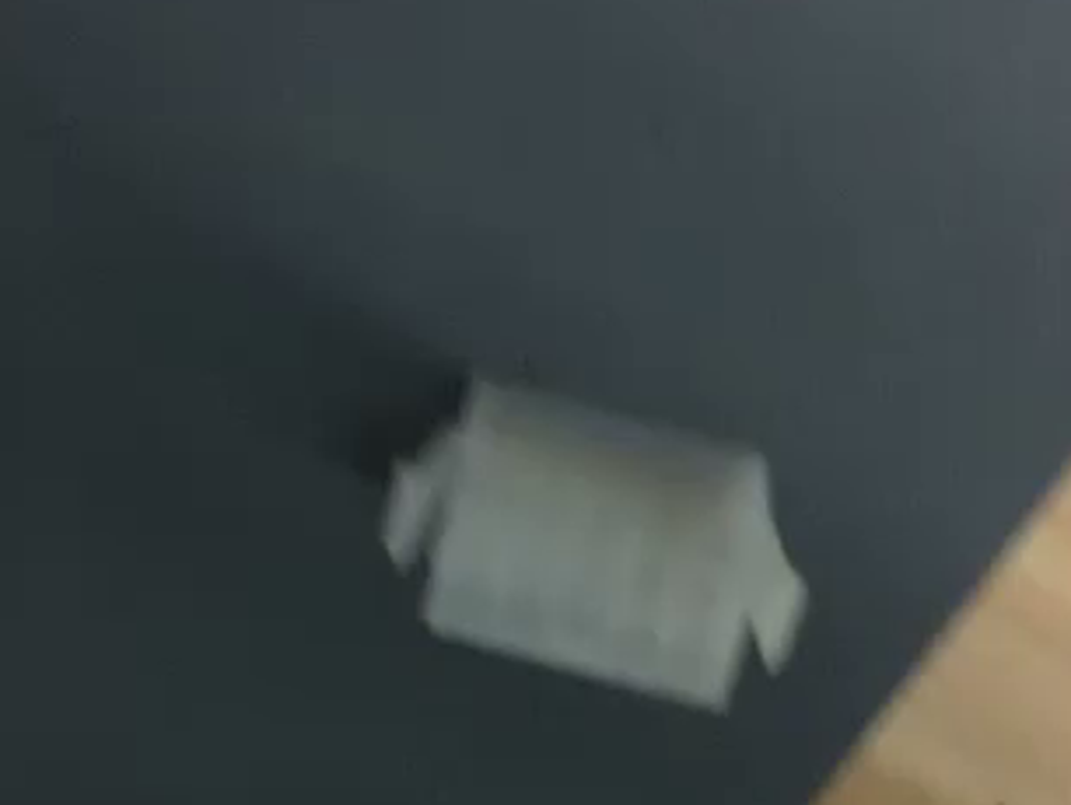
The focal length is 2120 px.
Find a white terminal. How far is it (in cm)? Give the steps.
Pixel: (593, 540)
Opposite edges: (390, 488), (806, 601)
Size in pixels = √((806 − 390)² + (601 − 488)²) = 431 px
True size ≈ 3.4 cm
Distance from the camera = focal length × true size / size in pixels = 2120 × 3.4 / 431 = 16.7 cm
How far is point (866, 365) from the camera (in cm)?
17.4
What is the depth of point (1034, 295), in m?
0.17
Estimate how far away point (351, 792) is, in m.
0.19
